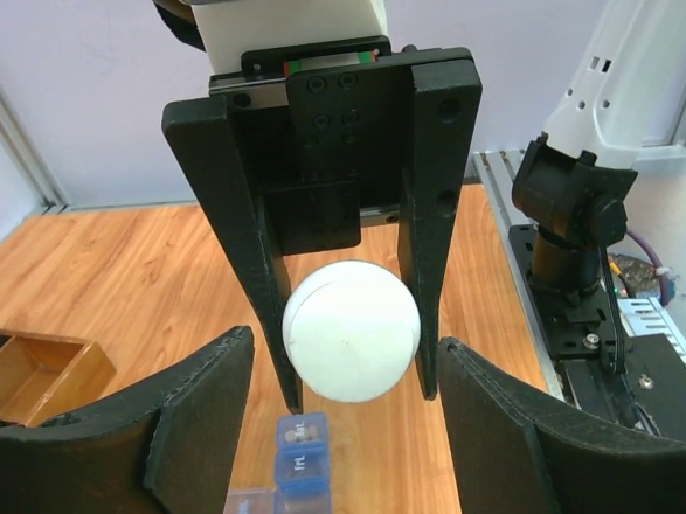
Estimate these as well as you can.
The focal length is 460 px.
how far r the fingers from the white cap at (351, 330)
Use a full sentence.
The separation between the fingertips and the white cap at (351, 330) measures 1.1 cm.

